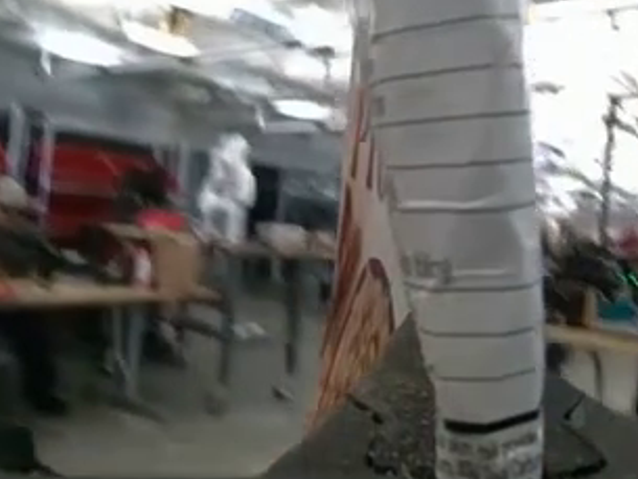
The distance from the camera to the point at (515, 308) is 0.06 m.
The photo places the point at (316, 36) at a depth of 4.62 m.
The Euclidean distance from the point at (220, 38) to the point at (354, 413) measures 5.01 m.
In this photo, of the point at (254, 249) and the point at (354, 413), the more distant one is the point at (254, 249).
Along the camera's viewing axis, the point at (162, 82) is 4.73 m out.
The point at (220, 38) lies at roughly 4.82 m from the camera.
